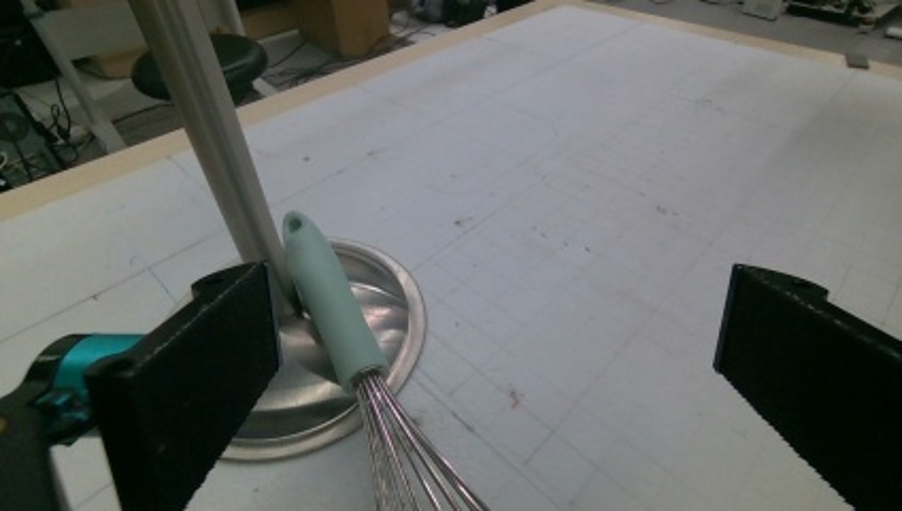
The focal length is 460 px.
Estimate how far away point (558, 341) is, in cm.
25.0
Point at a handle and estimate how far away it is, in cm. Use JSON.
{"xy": [313, 267], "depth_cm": 23.6}
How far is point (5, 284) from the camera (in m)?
0.288
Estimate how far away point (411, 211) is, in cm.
33.5
